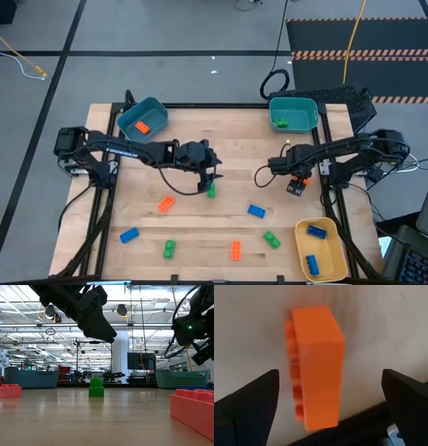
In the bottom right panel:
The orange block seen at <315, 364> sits 0.03m from the gripper's fingertips.
